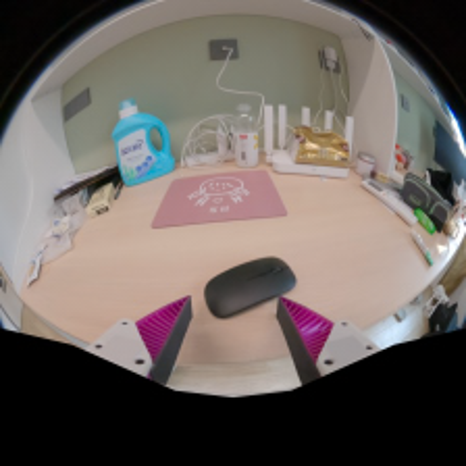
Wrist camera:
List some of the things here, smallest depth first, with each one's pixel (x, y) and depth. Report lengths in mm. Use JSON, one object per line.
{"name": "black computer mouse", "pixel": [240, 288], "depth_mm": 201}
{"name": "pink mouse pad", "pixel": [252, 194], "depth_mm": 382}
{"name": "gold foil package", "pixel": [325, 148], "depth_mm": 391}
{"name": "small beige box", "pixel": [102, 198], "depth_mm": 398}
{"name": "clear plastic bottle", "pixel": [246, 130], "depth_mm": 415}
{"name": "white wifi router", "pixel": [281, 163], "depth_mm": 432}
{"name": "blue detergent bottle", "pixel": [138, 161], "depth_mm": 452}

